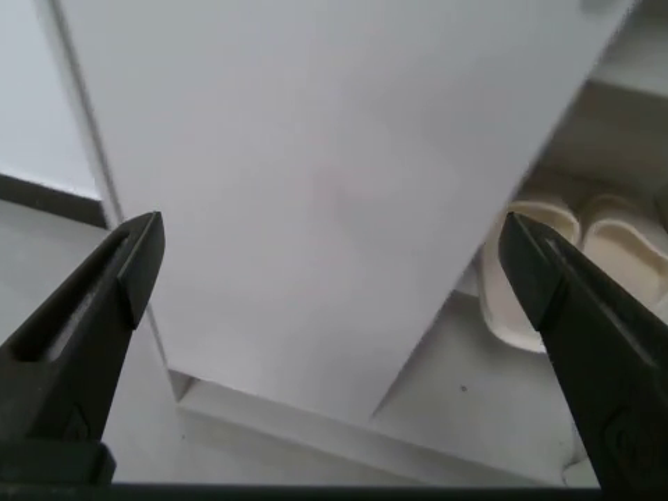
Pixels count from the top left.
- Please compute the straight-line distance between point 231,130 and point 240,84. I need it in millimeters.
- Close to 33 millimeters.
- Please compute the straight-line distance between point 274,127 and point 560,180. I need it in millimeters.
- Close to 425 millimeters.
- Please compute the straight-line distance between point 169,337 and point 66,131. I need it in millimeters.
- Close to 424 millimeters.
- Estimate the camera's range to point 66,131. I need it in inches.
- Depth: 27.4 inches.
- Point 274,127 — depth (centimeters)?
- 27.2 centimeters.
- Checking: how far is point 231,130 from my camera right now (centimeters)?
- Roughly 27.8 centimeters from the viewpoint.
